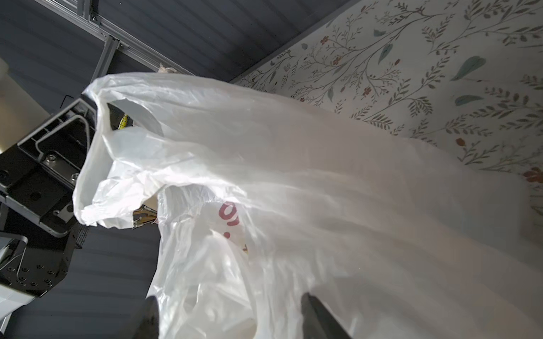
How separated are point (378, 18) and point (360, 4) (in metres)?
0.068

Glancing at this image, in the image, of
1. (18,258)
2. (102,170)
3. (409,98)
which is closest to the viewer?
(102,170)

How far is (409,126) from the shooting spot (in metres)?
0.346

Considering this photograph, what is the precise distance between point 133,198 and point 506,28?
412 millimetres

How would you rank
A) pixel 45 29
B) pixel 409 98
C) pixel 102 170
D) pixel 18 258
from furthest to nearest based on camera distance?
pixel 45 29 → pixel 409 98 → pixel 18 258 → pixel 102 170

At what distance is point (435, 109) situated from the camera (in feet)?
1.086

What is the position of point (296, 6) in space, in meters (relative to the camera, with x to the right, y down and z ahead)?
(0.052, -0.347, 0.566)

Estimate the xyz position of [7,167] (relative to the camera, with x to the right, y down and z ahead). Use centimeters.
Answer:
(-18.7, -0.2, 14.1)

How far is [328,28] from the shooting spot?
527mm

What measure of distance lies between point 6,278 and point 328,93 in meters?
0.526

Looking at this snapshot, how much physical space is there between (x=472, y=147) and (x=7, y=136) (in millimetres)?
434

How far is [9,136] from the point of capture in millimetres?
154

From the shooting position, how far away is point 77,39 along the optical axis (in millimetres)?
640

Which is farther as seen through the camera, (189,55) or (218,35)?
(189,55)

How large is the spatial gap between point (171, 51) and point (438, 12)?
70.6cm

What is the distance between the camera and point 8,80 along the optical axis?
161 mm

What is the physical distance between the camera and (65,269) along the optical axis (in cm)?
24.0

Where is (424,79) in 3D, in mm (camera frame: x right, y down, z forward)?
(194, -110, 353)

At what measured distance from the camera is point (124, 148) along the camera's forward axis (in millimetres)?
137

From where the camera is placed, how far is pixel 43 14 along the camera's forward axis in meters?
0.585

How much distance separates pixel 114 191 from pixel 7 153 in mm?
90

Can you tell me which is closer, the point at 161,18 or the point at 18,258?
the point at 18,258
